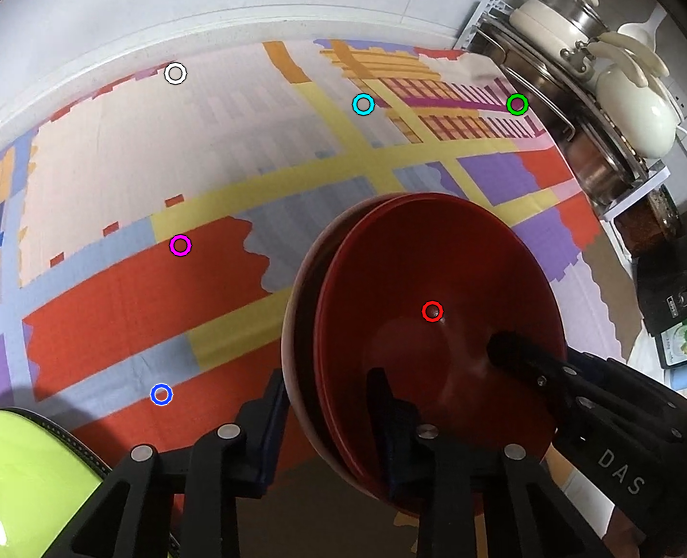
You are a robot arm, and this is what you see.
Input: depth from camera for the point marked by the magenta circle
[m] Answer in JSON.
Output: {"estimate_m": 0.156}
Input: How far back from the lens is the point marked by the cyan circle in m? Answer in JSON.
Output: {"estimate_m": 0.253}
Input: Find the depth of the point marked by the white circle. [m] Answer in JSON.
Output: {"estimate_m": 0.207}
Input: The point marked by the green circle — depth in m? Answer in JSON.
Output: {"estimate_m": 0.352}
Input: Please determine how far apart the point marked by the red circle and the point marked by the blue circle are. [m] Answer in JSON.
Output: {"estimate_m": 0.147}
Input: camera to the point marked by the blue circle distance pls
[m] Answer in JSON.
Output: {"estimate_m": 0.122}
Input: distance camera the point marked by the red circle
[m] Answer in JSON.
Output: {"estimate_m": 0.145}
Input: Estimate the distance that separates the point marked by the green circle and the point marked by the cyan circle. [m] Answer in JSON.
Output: {"estimate_m": 0.298}
